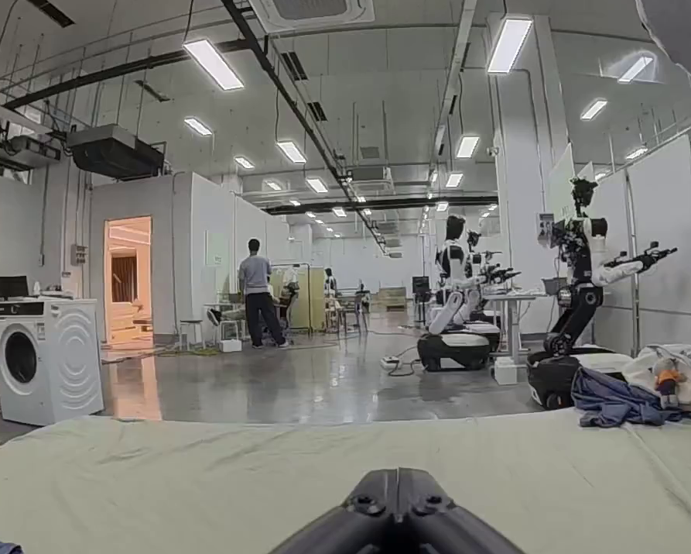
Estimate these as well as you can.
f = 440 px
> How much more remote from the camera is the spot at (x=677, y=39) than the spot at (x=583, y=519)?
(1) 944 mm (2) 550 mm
(2)
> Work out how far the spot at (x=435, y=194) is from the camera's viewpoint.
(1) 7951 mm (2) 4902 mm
(1)
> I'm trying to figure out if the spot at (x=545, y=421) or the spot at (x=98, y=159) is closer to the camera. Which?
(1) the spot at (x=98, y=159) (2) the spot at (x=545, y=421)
(2)
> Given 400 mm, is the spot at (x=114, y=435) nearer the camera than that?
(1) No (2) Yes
(1)
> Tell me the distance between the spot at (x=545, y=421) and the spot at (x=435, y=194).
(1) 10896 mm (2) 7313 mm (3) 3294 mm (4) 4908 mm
(2)
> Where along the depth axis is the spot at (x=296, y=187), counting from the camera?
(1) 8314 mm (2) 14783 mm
(1)
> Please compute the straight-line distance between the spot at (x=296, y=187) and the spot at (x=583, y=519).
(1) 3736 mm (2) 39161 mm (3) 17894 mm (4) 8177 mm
(4)
